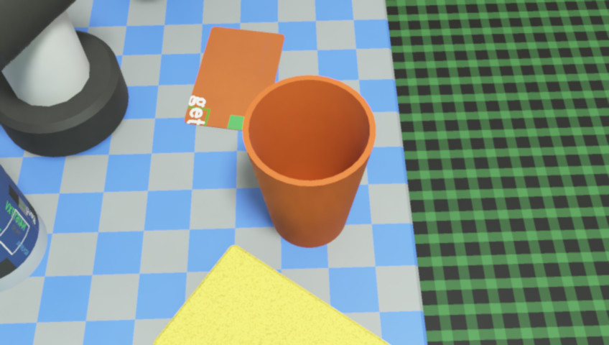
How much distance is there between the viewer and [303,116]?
1.223ft

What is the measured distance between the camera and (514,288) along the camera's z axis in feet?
3.49

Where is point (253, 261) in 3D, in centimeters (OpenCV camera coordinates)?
(-2.7, 4.7, 35.9)

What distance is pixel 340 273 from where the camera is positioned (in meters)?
0.40

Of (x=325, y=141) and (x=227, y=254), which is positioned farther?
(x=325, y=141)

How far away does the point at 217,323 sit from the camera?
34.3 cm

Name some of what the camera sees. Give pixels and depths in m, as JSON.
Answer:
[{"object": "cup", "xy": [309, 148], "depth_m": 0.395}]

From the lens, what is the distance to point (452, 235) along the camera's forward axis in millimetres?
1112

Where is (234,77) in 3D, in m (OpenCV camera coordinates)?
(-0.048, -0.065, 0.467)

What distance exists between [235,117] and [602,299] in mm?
825

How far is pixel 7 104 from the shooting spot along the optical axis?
0.41 meters

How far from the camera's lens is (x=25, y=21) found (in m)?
0.34

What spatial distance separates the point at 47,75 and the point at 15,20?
5.9 centimetres

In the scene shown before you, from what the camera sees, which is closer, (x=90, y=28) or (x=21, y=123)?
(x=21, y=123)

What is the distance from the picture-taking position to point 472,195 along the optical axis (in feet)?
3.77

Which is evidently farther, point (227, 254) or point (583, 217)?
point (583, 217)

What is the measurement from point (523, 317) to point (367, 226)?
28.46 inches

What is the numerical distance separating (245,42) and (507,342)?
28.72 inches
